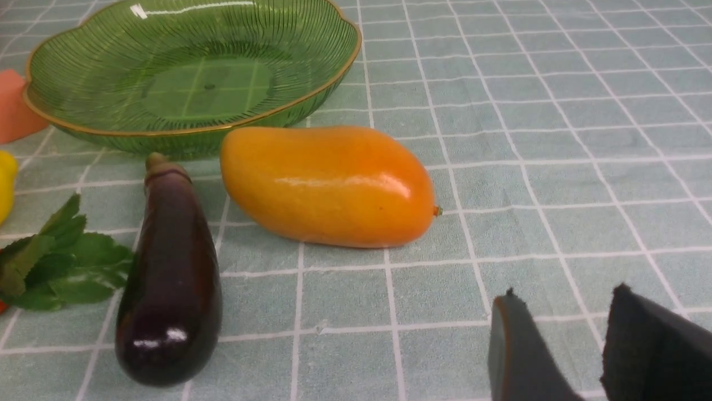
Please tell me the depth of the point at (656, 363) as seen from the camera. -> roughly 0.095 m
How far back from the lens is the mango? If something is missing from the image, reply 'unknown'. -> roughly 0.254 m
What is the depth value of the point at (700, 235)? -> roughly 0.288 m
